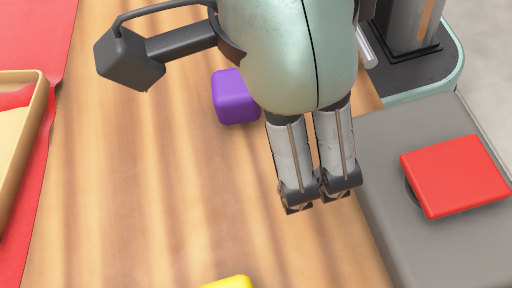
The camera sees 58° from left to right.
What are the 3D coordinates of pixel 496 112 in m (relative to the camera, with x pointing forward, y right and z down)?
(1.261, 0.662, -0.087)

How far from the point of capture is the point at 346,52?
0.179m

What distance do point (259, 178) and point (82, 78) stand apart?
22.3 centimetres

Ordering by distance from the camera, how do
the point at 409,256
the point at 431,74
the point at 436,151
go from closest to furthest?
the point at 409,256 → the point at 436,151 → the point at 431,74

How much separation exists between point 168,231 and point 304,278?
0.118m

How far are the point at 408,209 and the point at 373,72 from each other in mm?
788

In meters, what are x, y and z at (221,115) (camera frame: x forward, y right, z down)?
(0.407, -0.031, -0.025)

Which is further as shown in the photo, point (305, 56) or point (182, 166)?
point (182, 166)

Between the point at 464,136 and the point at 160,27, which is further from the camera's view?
the point at 160,27

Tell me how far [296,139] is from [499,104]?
1251 millimetres

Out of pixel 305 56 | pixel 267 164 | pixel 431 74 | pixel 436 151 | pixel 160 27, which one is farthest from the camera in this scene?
pixel 431 74

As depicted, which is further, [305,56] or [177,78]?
[177,78]

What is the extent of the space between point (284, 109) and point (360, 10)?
0.195 feet

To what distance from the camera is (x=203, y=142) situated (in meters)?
0.421

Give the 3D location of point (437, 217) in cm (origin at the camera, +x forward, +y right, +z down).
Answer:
(31.0, 12.3, 5.0)

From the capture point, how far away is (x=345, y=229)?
1.199ft

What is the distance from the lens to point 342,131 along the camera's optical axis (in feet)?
0.712

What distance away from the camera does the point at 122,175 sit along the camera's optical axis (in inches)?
16.28

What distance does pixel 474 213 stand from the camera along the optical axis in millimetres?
320

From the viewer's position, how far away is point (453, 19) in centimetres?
144.2

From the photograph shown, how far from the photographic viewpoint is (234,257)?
36.4cm

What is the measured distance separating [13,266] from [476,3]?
151.7 cm

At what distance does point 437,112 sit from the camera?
363mm
